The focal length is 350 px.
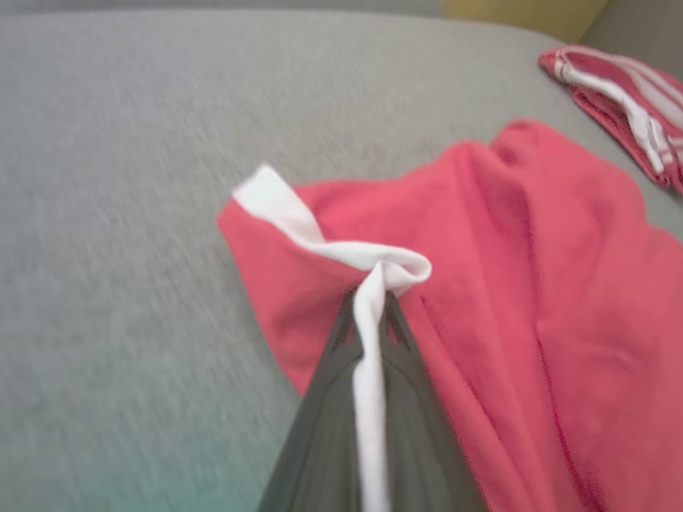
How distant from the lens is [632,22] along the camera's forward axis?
1.912 feet

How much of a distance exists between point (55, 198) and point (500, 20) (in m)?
0.64

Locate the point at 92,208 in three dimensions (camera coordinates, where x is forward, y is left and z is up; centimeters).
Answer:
(11.8, 8.1, 1.5)

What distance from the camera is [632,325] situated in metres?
0.11

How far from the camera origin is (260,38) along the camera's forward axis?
0.689 feet

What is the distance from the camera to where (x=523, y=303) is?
0.13m

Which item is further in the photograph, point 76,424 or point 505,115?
point 505,115

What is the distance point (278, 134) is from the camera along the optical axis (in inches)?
6.30

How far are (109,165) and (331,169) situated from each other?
8.3cm

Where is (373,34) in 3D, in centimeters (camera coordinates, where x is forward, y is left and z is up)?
(25.5, -2.4, 16.1)

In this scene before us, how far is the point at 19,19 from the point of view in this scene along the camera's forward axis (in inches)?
6.80

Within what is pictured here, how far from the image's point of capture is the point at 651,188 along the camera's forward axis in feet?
0.79

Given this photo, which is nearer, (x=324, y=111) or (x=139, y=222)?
(x=139, y=222)

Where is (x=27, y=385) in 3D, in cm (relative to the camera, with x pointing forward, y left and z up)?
(8.8, 7.9, -3.2)

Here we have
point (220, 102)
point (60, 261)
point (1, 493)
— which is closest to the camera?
point (1, 493)

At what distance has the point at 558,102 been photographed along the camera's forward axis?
0.28 metres

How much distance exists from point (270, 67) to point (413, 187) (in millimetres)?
113

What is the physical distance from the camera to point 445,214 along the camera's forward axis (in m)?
0.13

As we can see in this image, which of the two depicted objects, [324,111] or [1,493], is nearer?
[1,493]

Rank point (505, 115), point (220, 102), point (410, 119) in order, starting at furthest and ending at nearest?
point (505, 115) > point (410, 119) > point (220, 102)

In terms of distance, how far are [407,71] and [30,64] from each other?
0.645 ft

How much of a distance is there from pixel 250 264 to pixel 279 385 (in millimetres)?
37

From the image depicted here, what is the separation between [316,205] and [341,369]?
0.234ft
